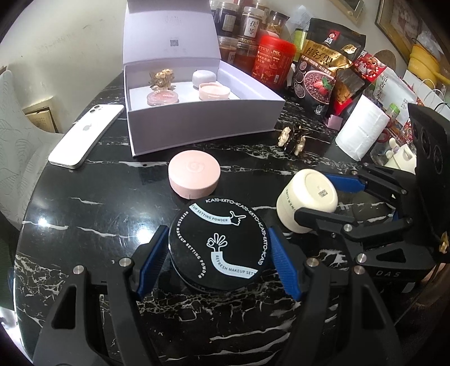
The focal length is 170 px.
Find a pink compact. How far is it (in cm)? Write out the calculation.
Pixel: (194, 172)
Edge pixels: (168, 174), (219, 174)
Size in the image = 219 - 168 = 51 px
True size ≈ 4.8 cm
Distance from the camera = focal length · true size / size in the image = 170 · 4.8 / 51 = 16.0 cm
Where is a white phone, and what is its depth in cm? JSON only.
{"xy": [102, 112], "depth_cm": 22.1}
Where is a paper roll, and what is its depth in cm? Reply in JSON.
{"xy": [358, 145], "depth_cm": 26.7}
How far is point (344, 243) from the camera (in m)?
0.094
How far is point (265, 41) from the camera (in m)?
0.328
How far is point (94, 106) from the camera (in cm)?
22.8
